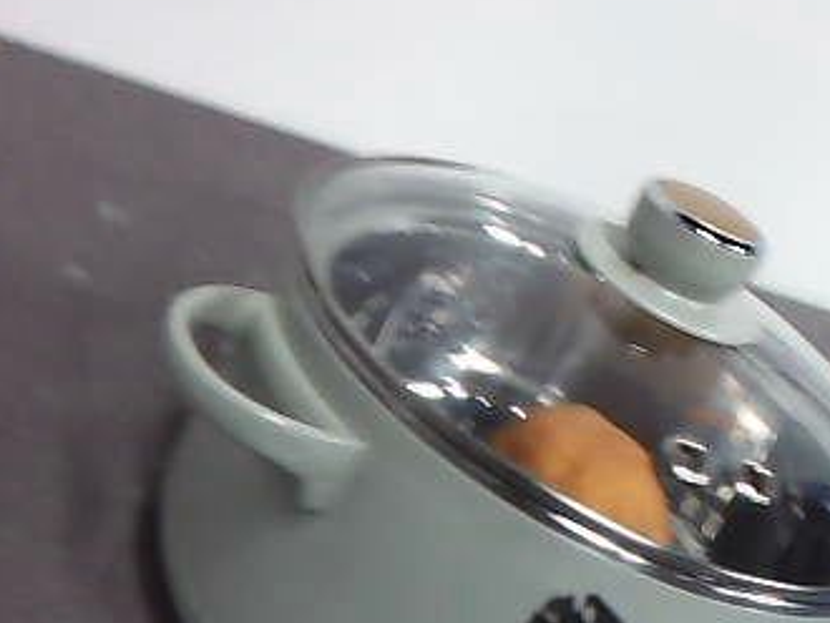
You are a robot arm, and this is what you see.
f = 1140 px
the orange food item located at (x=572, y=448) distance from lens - 0.384 meters
